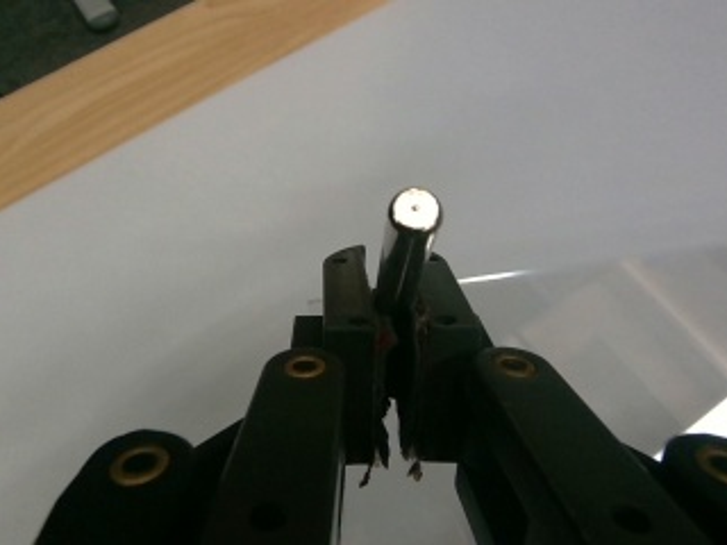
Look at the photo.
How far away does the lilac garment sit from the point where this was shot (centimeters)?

Can't see any lilac garment.

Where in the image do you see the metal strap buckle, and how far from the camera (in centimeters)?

Metal strap buckle not found.

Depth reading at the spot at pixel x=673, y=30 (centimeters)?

24.8 centimetres.

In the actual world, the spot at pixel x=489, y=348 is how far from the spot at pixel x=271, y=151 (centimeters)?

16.6 centimetres.

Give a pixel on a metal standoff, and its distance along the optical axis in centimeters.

x=410, y=244, 7.8 centimetres

